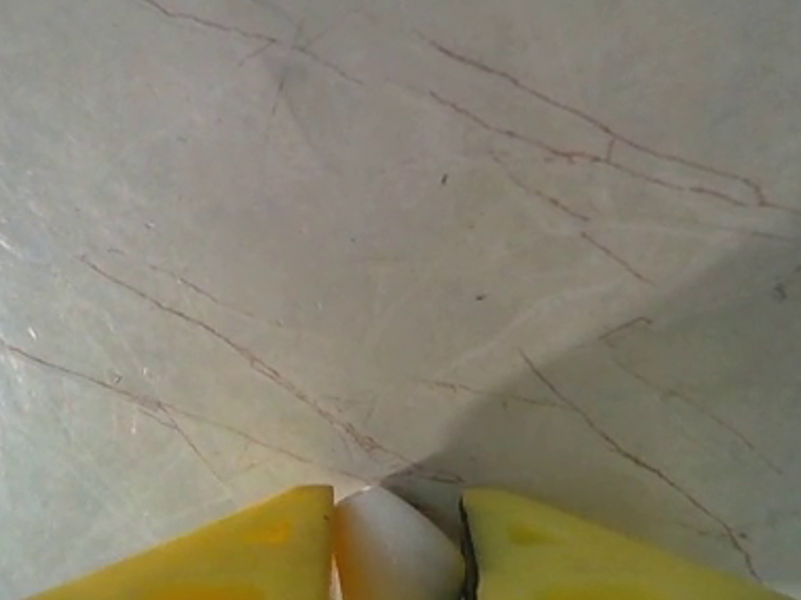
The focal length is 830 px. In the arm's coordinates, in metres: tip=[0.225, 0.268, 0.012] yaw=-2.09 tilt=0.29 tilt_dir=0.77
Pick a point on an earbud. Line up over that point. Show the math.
Earbud: at (394, 592)
Spot straight below the gripper: (400, 531)
Offset right in the picture ~ 0.002 m
Offset up in the picture ~ -0.001 m
Picture right, in the arm's axes = (cos(yaw), sin(yaw)) = (cos(-2.09), sin(-2.09)) = (-0.496, -0.868)
Picture up, in the arm's axes = (-sin(yaw), cos(yaw)) = (0.868, -0.496)
Move = offset right * picture right + offset up * picture up = 0.002 * (-0.496, -0.868) + (-0.001) * (0.868, -0.496) = (-0.002, -0.001) m
Goal = tip + move = (0.225, 0.268) + (-0.002, -0.001) = (0.223, 0.267) m
Distance to move = sqrt((-0.002)**2 + (-0.001)**2) = 0.002 m
Lined up before moving (within 0.02 m)? 0.002 < 0.02, so yes
